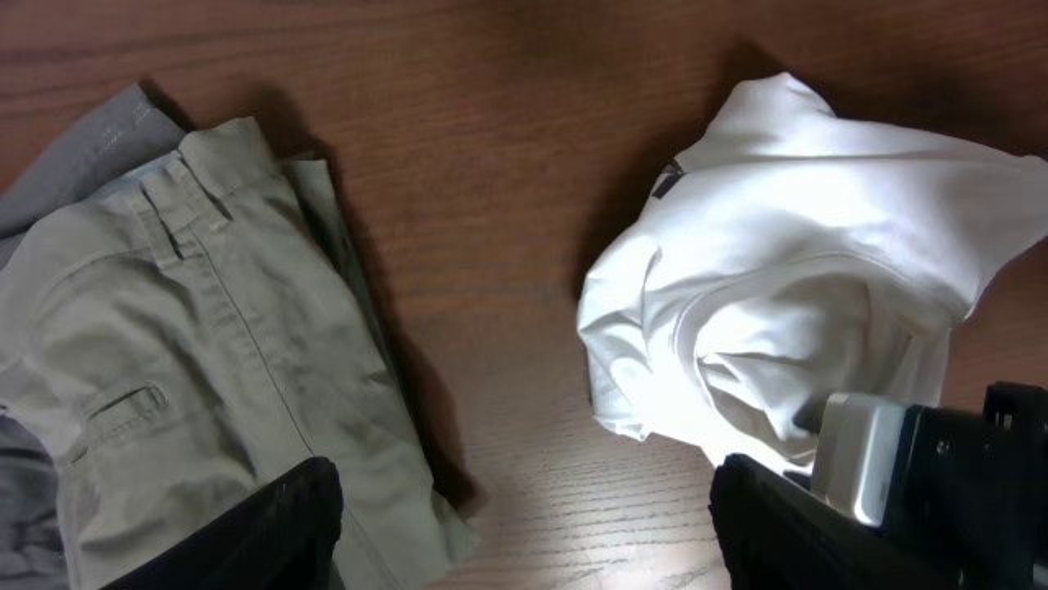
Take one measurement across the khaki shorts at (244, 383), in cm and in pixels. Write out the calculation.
Actual size ≈ 17.3 cm
Endpoints: (54, 461), (368, 334)
Apparent size = √((368 − 54)² + (461 − 334)²) = 339 px
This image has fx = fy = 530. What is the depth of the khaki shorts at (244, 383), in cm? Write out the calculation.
Distance = focal length × actual size / apparent size = 530 × 17.3 / 339 = 27.0 cm
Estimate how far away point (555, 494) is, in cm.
34.8
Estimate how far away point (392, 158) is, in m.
0.34
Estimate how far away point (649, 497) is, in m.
0.34
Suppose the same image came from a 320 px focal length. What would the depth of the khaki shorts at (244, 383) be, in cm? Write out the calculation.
Distance = focal length × actual size / apparent size = 320 × 17.3 / 339 = 16.3 cm
